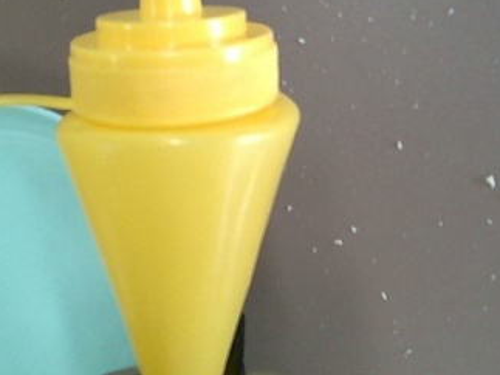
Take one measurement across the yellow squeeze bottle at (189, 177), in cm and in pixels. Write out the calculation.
Real span ≈ 3.7 cm
Opposite edges: (61, 144), (272, 199)
Span in pixels = √((272 − 61)² + (199 − 144)²) = 218 px
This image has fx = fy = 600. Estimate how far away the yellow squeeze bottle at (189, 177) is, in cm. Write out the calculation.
Distance = focal length × real span / span in pixels = 600 × 3.7 / 218 = 10.2 cm
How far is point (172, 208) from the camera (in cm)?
9.6
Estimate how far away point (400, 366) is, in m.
0.295
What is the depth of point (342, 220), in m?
0.294
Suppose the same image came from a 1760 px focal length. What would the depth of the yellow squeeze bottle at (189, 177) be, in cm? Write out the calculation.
Distance = focal length × real span / span in pixels = 1760 × 3.7 / 218 = 29.9 cm
